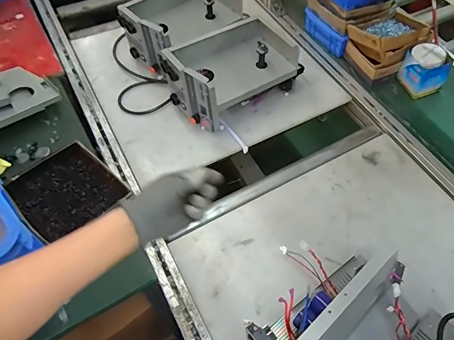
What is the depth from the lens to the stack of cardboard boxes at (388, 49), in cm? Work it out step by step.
Opposite edges: (406, 13), (354, 68)
Real size across the view ≈ 21.4 cm
Size in pixels = sqrt((406 - 354)^2 + (68 - 13)^2) = 76 px
Focal length ≈ 380 px
Distance = focal length * real size / size in pixels = 380 * 21.4 / 76 = 107.0 cm
